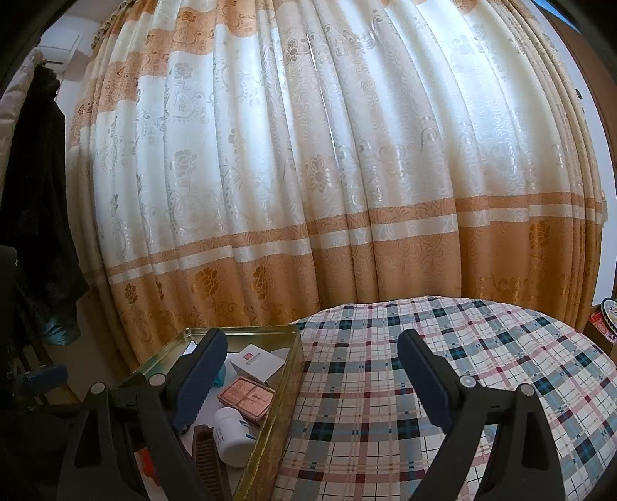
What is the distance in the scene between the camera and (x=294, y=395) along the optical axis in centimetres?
23.0

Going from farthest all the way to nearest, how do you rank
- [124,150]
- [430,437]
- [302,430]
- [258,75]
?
[124,150]
[258,75]
[302,430]
[430,437]

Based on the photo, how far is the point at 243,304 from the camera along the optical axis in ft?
2.238

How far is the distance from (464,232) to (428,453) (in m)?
0.452

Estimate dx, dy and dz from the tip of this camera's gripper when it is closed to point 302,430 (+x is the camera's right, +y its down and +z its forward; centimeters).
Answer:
(-0.9, 12.8, 6.6)

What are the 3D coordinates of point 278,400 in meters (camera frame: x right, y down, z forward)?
(-0.028, 0.117, 0.180)

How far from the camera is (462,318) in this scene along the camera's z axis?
12.40 inches

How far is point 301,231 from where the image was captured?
498 millimetres

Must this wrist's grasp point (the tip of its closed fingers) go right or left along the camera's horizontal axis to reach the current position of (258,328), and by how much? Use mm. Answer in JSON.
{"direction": "left", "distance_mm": 75}

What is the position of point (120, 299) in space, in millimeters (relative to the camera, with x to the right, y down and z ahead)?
(-738, 131, 690)

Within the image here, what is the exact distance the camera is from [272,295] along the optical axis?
58.8 cm

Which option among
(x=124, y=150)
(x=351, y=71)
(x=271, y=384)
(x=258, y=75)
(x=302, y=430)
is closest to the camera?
(x=302, y=430)

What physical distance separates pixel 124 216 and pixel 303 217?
679 mm

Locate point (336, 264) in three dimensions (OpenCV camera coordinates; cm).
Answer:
(5.5, -0.1, 50.9)

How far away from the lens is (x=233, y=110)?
1.537ft

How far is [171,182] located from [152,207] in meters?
0.130

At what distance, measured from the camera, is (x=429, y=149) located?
0.375 meters

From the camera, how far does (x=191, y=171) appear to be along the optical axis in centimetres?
55.5

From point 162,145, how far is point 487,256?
0.932 m

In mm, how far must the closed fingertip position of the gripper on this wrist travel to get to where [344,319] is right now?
286

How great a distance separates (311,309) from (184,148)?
1.821ft

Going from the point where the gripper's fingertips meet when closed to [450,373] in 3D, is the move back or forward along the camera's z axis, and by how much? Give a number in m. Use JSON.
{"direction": "back", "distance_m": 0.059}

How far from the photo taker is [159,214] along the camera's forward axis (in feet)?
1.964

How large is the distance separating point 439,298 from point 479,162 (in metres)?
0.309

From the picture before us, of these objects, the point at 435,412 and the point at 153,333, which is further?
the point at 153,333

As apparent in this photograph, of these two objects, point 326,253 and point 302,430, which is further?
point 326,253
